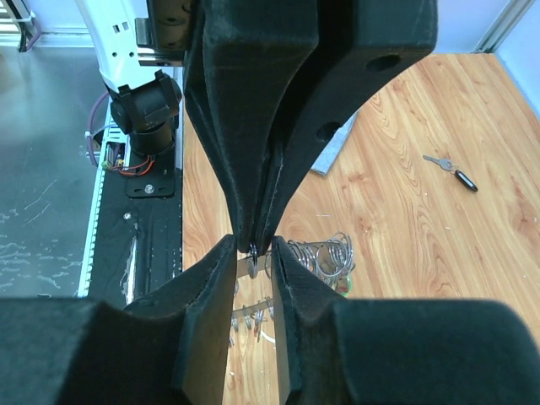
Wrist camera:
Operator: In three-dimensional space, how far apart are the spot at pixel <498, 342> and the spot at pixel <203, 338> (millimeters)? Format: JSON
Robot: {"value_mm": 63}
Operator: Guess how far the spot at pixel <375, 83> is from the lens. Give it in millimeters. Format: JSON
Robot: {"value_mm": 82}
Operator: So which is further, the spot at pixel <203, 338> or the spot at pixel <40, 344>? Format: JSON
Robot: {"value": "spot at pixel <203, 338>"}
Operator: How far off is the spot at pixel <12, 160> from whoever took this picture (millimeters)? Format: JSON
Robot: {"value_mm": 503}
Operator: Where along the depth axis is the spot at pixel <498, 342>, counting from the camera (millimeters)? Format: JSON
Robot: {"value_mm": 31}
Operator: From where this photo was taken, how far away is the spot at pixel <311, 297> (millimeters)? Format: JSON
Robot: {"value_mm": 80}
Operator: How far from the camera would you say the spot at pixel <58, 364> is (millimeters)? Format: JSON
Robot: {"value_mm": 30}
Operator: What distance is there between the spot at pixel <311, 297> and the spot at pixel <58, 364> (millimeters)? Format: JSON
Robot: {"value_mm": 58}
